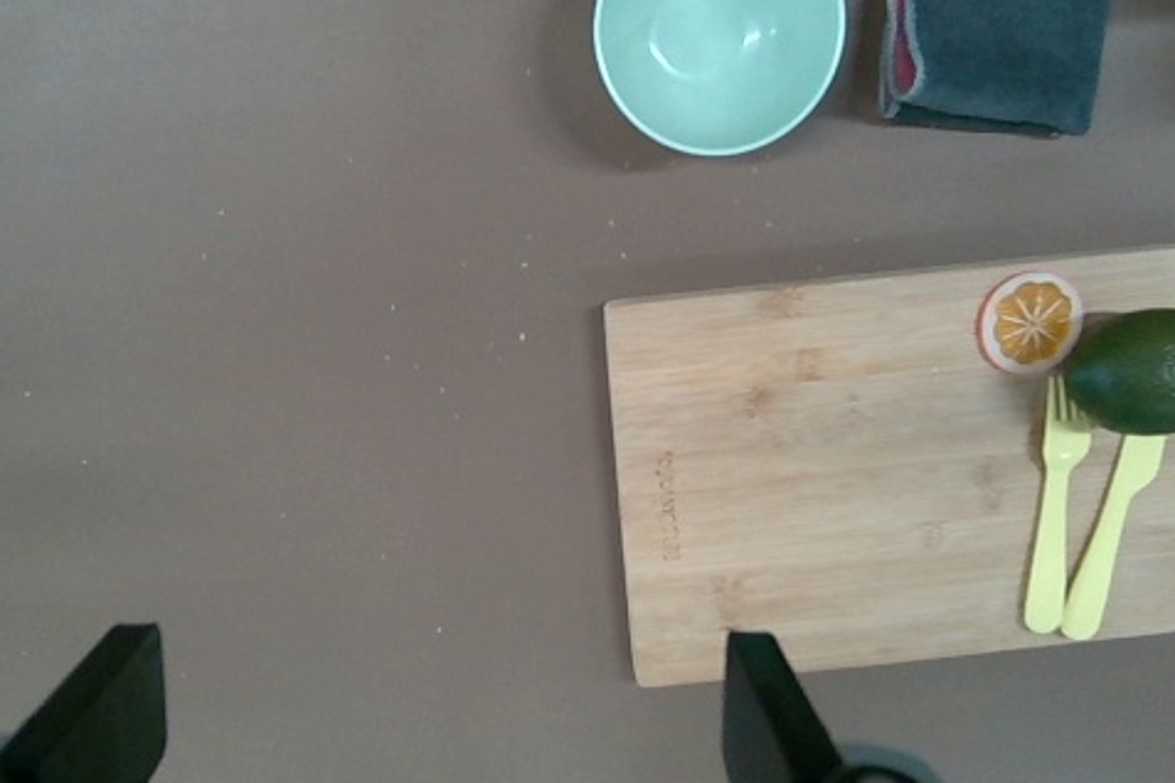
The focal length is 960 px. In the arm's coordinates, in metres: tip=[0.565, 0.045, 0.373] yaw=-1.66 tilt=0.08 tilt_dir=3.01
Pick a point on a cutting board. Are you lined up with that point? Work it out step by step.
Cutting board: at (831, 464)
Going straight down, the gripper lands at: (492, 286)
Gap right in the picture ≈ 0.192 m
Gap up in the picture ≈ -0.101 m
Picture right, in the arm's axes = (cos(yaw), sin(yaw)) = (cos(-1.66), sin(-1.66)) = (-0.089, -0.996)
Picture up, in the arm's axes = (-sin(yaw), cos(yaw)) = (0.996, -0.089)
Move = gap right × picture right + gap up × picture up = 0.192 × (-0.089, -0.996) + (-0.101) × (0.996, -0.089) = (-0.118, -0.182) m
Goal = tip + move = (0.565, 0.045) + (-0.118, -0.182) = (0.447, -0.137) m
Distance to move = √((-0.118)² + (-0.182)²) = 0.217 m
Lined up (within 0.02 m)? 0.217 ≥ 0.02, so no
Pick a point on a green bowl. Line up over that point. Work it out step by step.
Green bowl: at (720, 1)
Going straight down, the gripper lands at: (492, 286)
Gap right in the picture ≈ 0.118 m
Gap up in the picture ≈ 0.150 m
Picture right, in the arm's axes = (cos(yaw), sin(yaw)) = (cos(-1.66), sin(-1.66)) = (-0.089, -0.996)
Picture up, in the arm's axes = (-sin(yaw), cos(yaw)) = (0.996, -0.089)
Move = gap right × picture right + gap up × picture up = 0.118 × (-0.089, -0.996) + 0.150 × (0.996, -0.089) = (0.139, -0.131) m
Goal = tip + move = (0.565, 0.045) + (0.139, -0.131) = (0.704, -0.086) m
Distance to move = √(0.139² + (-0.131)²) = 0.191 m
Lined up before moving (within 0.02 m)? 0.191 ≥ 0.02, so no
